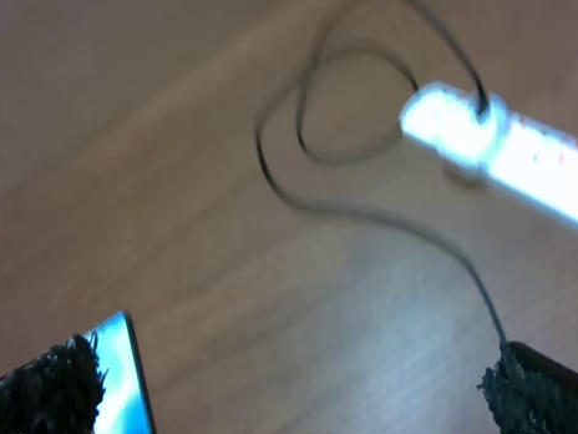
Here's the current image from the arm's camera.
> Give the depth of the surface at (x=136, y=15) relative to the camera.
In this image, the depth of the surface at (x=136, y=15) is roughly 58.8 cm.
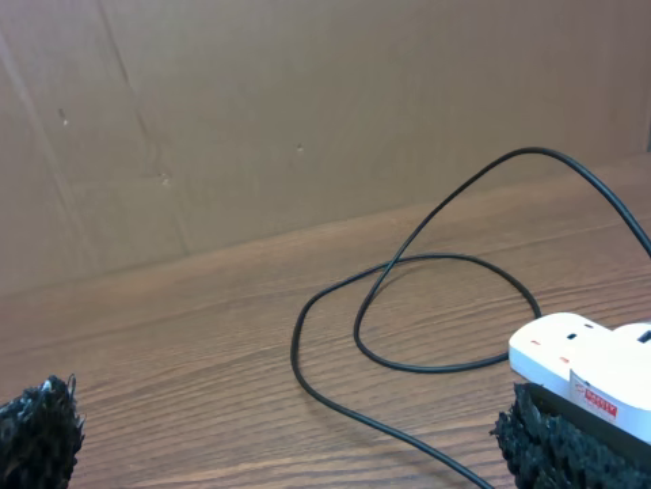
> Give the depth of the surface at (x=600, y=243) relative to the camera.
In this image, the depth of the surface at (x=600, y=243) is roughly 46.6 cm.
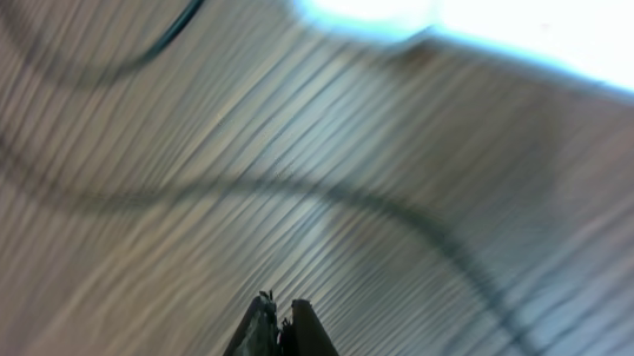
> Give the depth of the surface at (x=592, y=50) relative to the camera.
In this image, the depth of the surface at (x=592, y=50) is roughly 15.2 cm.
